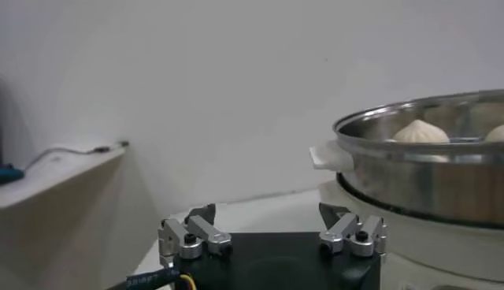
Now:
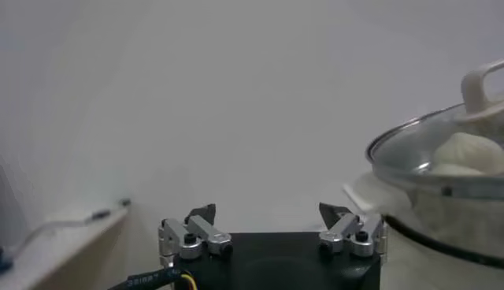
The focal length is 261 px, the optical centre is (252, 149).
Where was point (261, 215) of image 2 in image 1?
[244, 173]
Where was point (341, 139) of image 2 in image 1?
[327, 117]
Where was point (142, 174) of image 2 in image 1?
[142, 120]
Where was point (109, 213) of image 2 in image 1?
[108, 149]
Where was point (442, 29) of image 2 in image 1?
[440, 28]
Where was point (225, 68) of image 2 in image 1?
[232, 32]
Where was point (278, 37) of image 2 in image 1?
[286, 10]
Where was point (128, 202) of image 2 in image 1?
[127, 144]
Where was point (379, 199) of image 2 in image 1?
[332, 160]
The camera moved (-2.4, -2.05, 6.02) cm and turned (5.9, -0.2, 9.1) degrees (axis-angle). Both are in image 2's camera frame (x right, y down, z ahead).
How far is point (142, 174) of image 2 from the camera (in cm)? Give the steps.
Same point in image 1: (142, 120)
Lens distortion: small
Without the rotation = (142, 120) rotated by (-5.9, 0.2, -9.1) degrees = (142, 164)
Disparity in y = 164 − 174 = -10 px
Pixels from centre = 164 − 149 = 15 px
Depth = (focal length × move down − pixels from centre × move ahead) ÷ disparity = (261 × (-2.05) − 15 × 6.02) ÷ (-10) = (-535.05 − 90.3) ÷ (-10) = -625.35 ÷ (-10) = 62.5 cm
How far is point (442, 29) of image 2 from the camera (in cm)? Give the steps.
Same point in image 1: (440, 28)
Lens distortion: small
Without the rotation = (440, 28) rotated by (-5.9, 0.2, -9.1) degrees = (414, 32)
Disparity in x = 414 − 442 = -28 px
Pixels from centre = 414 − 252 = 162 px
Depth = (focal length × move right − pixels from centre × move ahead) ÷ disparity = (261 × (-2.4) − 162 × 6.02) ÷ (-28) = (-626.4 − 975.24) ÷ (-28) = -1601.64 ÷ (-28) = 57.2 cm
